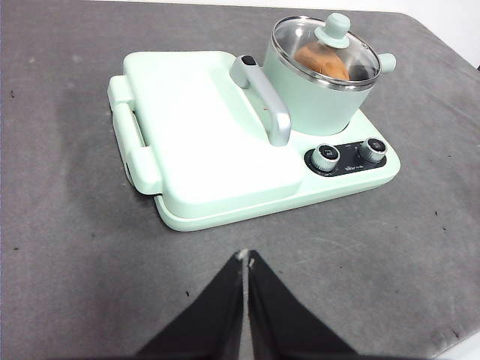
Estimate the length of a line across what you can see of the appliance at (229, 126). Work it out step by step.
Physical size ≈ 31.7 cm
Edges: (120, 151), (365, 96)
Size in the image = √((365 − 120)² + (151 − 96)²) = 251 px
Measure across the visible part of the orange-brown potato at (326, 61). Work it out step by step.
Physical size ≈ 6.9 cm
Edges: (299, 50), (345, 69)
Size in the image = √((345 − 299)² + (69 − 50)²) = 50 px
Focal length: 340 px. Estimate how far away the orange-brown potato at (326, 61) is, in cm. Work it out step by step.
Distance from the camera = focal length × physical size / size in the image = 340 × 6.9 / 50 = 46.9 cm
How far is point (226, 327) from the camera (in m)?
0.08
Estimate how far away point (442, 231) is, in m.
0.51
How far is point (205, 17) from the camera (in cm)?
73.0
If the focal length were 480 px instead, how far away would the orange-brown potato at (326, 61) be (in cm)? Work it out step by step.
Distance from the camera = focal length × physical size / size in the image = 480 × 6.9 / 50 = 66.2 cm
